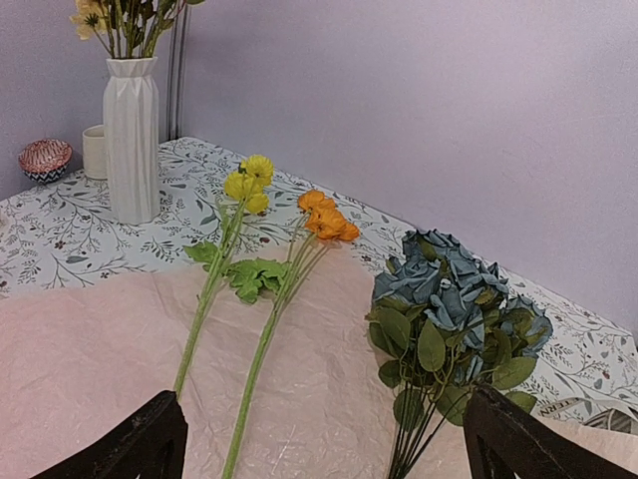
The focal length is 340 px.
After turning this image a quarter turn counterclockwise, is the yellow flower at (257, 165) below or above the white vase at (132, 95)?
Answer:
above
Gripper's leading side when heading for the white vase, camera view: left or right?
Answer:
left
